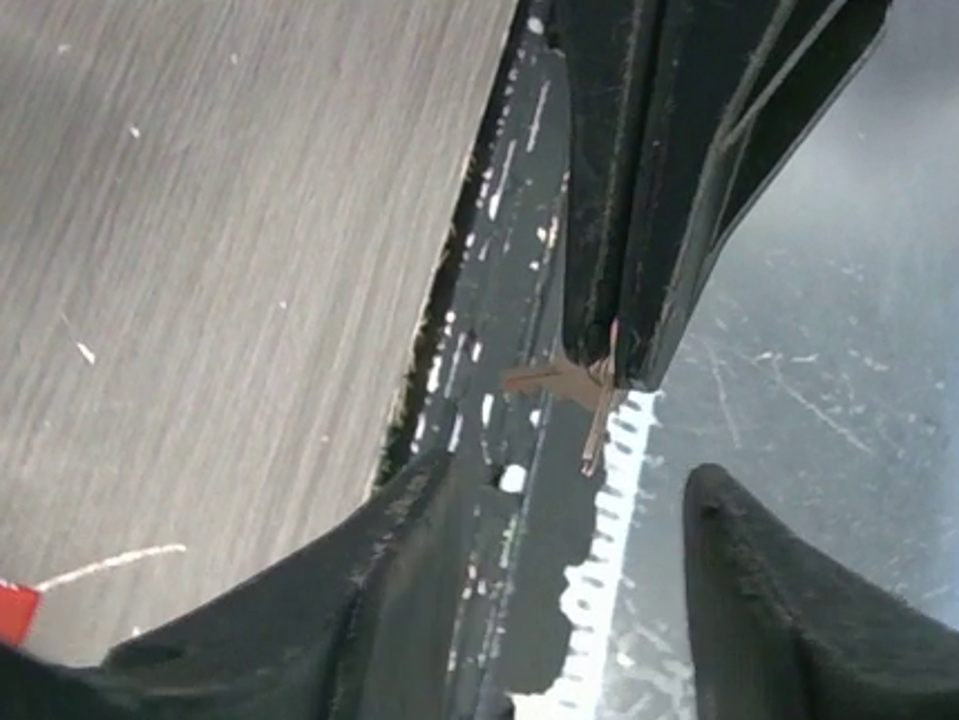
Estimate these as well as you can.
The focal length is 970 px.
Question: Distance of the small brownish key seen at (582,390) from the lens?
(A) 9 inches (B) 6 inches
Answer: (B) 6 inches

